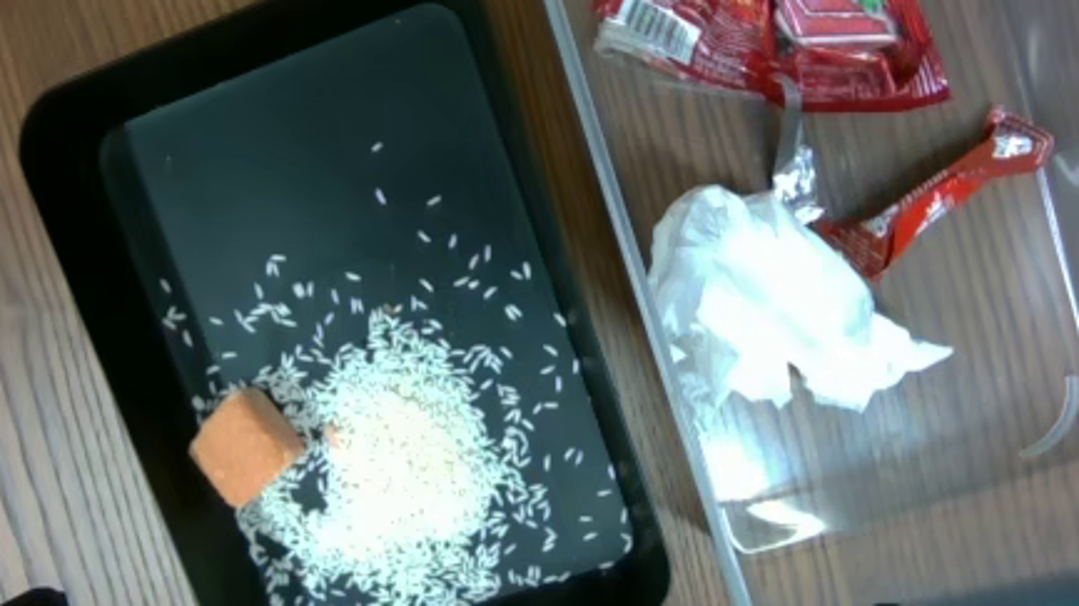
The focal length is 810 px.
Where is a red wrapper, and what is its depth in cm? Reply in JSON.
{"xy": [738, 1], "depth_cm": 29.6}
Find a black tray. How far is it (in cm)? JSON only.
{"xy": [160, 180], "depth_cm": 34.1}
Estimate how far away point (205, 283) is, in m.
0.346
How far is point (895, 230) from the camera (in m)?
0.302
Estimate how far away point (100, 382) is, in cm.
36.0
